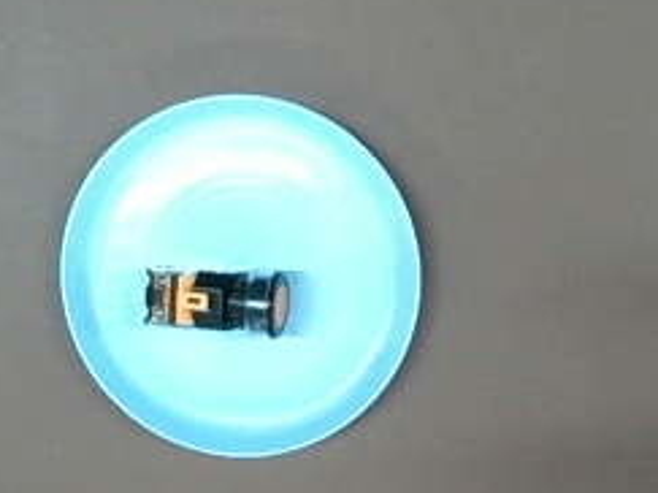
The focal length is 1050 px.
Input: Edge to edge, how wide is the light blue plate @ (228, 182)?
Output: Somewhere near 18.3 centimeters.
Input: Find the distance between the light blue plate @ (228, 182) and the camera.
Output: Somewhere near 54.1 centimeters.
